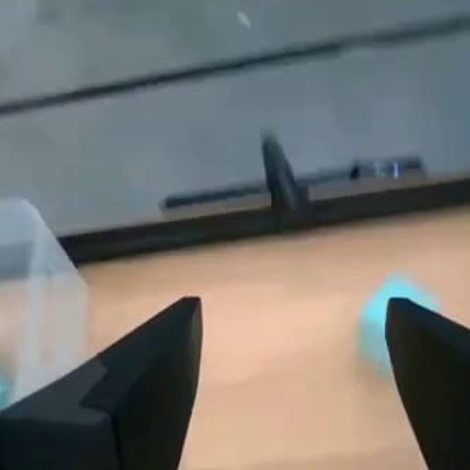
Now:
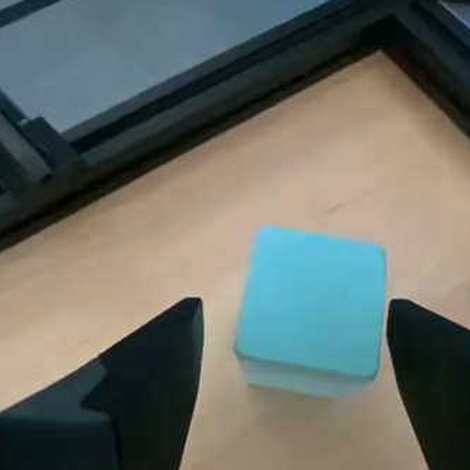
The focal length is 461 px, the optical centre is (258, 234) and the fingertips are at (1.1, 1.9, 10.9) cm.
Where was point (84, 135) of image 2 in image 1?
[320, 202]
